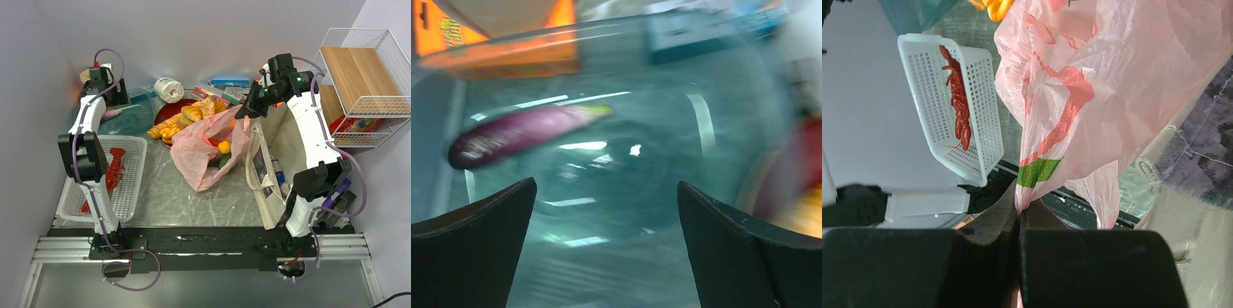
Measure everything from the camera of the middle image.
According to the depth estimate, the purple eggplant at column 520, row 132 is 25.7 centimetres from the camera.
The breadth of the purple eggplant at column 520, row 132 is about 3.8 centimetres.
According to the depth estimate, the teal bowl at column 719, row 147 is 29.1 centimetres from the camera.
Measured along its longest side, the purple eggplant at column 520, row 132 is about 14.5 centimetres.
